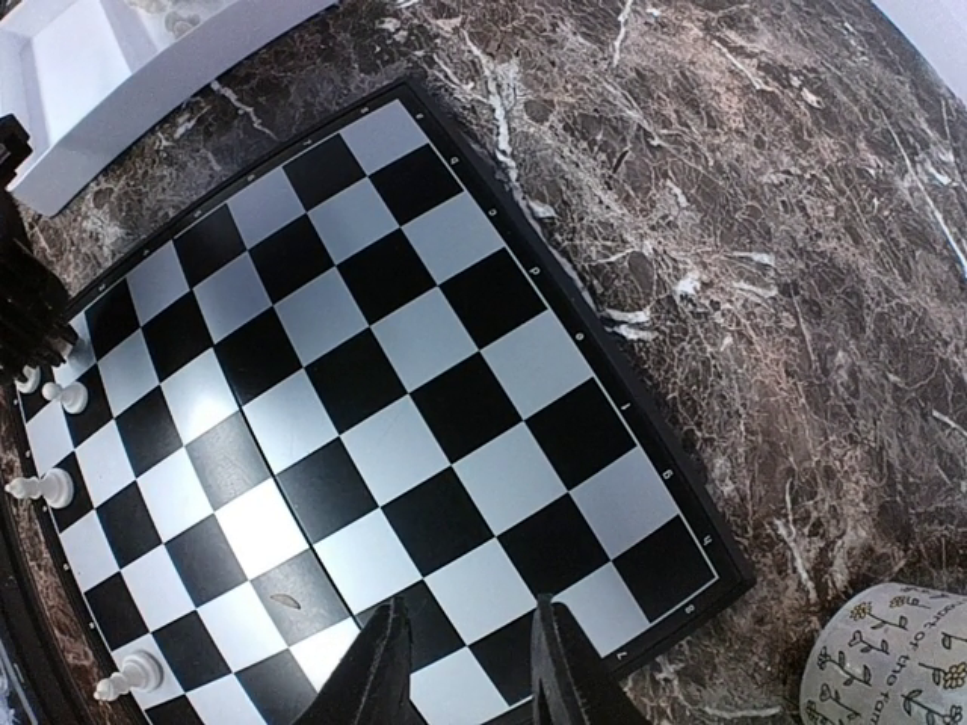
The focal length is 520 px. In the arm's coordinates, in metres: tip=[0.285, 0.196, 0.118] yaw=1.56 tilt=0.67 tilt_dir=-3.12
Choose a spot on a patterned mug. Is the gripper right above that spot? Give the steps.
Patterned mug: pixel (865, 678)
Where the gripper would land: (479, 558)
Offset right in the picture ≈ 0.149 m
Offset up in the picture ≈ -0.059 m
Picture right, in the arm's axes = (cos(yaw), sin(yaw)) = (cos(1.56), sin(1.56)) = (0.011, 1.000)
Picture up, in the arm's axes = (-sin(yaw), cos(yaw)) = (-1.000, 0.011)
Move = offset right * picture right + offset up * picture up = 0.149 * (0.011, 1.000) + (-0.059) * (-1.000, 0.011) = (0.061, 0.148) m
Goal = tip + move = (0.285, 0.196) + (0.061, 0.148) = (0.346, 0.344) m
Distance to move = sqrt(0.061^2 + 0.148^2) = 0.160 m
Lined up (within 0.02 m)? 0.160 >= 0.02, so no
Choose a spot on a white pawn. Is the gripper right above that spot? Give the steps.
White pawn: pixel (71, 396)
Where the gripper would land: (479, 558)
Offset right in the picture ≈ -0.192 m
Offset up in the picture ≈ 0.060 m
Picture right, in the arm's axes = (cos(yaw), sin(yaw)) = (cos(1.56), sin(1.56)) = (0.011, 1.000)
Picture up, in the arm's axes = (-sin(yaw), cos(yaw)) = (-1.000, 0.011)
Move = offset right * picture right + offset up * picture up = -0.192 * (0.011, 1.000) + 0.060 * (-1.000, 0.011) = (-0.062, -0.191) m
Goal = tip + move = (0.285, 0.196) + (-0.062, -0.191) = (0.223, 0.005) m
Distance to move = sqrt((-0.062)^2 + (-0.191)^2) = 0.201 m
Lined up (within 0.02 m)? 0.201 >= 0.02, so no
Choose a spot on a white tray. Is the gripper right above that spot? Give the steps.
White tray: pixel (95, 71)
Where the gripper would land: (479, 558)
Offset right in the picture ≈ -0.275 m
Offset up in the picture ≈ 0.301 m
Picture right, in the arm's axes = (cos(yaw), sin(yaw)) = (cos(1.56), sin(1.56)) = (0.011, 1.000)
Picture up, in the arm's axes = (-sin(yaw), cos(yaw)) = (-1.000, 0.011)
Move = offset right * picture right + offset up * picture up = -0.275 * (0.011, 1.000) + 0.301 * (-1.000, 0.011) = (-0.304, -0.272) m
Goal = tip + move = (0.285, 0.196) + (-0.304, -0.272) = (-0.019, -0.076) m
Distance to move = sqrt((-0.304)^2 + (-0.272)^2) = 0.408 m
Lined up (within 0.02 m)? 0.408 >= 0.02, so no
